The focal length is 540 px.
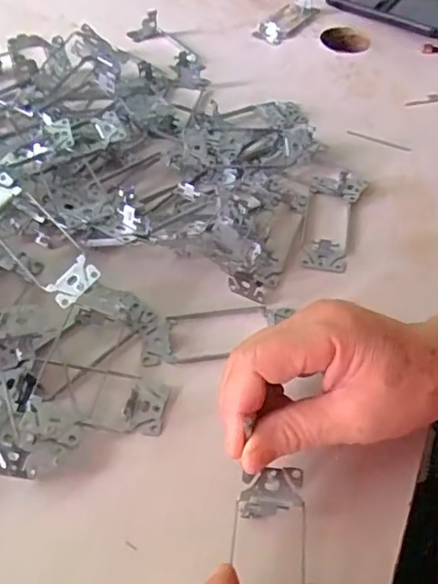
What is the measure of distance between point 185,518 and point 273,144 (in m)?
0.322

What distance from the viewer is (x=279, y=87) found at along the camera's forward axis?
546 millimetres

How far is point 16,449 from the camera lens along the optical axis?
0.303 meters

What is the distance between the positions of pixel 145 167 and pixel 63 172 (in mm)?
64

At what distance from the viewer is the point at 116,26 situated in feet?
2.053

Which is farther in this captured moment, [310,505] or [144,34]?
[144,34]

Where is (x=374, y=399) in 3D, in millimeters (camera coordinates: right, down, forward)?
(75, 52, 255)

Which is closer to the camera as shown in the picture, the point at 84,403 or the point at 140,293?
the point at 84,403

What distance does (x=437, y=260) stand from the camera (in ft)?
1.335

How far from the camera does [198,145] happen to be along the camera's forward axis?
0.448 m

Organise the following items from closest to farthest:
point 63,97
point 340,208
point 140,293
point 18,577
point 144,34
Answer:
1. point 18,577
2. point 140,293
3. point 340,208
4. point 63,97
5. point 144,34

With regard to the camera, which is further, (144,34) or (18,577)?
(144,34)

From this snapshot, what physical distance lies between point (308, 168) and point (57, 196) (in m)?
0.206

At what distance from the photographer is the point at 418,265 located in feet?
1.327

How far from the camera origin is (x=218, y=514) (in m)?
0.293

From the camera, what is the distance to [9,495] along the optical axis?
29.8cm

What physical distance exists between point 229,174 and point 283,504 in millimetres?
272

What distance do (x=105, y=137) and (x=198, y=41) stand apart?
0.219 metres

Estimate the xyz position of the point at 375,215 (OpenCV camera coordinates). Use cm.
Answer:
(12.7, -6.2, 43.3)

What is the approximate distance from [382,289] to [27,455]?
261mm

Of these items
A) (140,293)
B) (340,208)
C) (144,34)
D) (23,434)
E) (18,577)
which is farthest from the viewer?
(144,34)

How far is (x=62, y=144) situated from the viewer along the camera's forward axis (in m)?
0.442

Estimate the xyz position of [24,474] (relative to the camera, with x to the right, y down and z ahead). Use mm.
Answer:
(-104, 99, 298)
